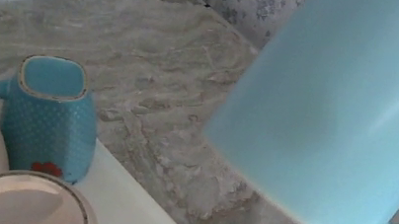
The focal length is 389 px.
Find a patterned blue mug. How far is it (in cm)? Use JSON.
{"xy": [50, 116], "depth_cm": 29.5}
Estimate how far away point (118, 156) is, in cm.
41.5
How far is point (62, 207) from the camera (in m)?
0.228
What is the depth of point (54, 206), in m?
0.226
